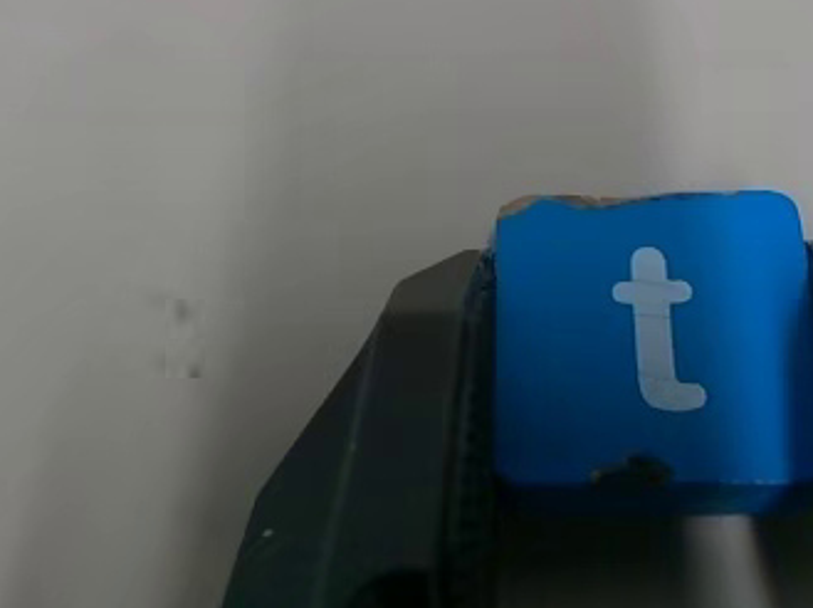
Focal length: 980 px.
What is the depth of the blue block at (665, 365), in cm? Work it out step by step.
Real size ~ 2.9 cm
Endpoints: (665, 196), (665, 510)
Size in pixels = 510 - 196 = 314 px
Depth = focal length * real size / size in pixels = 980 * 2.9 / 314 = 9.1 cm
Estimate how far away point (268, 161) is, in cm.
11.7
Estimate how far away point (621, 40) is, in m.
0.128
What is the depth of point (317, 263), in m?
0.110
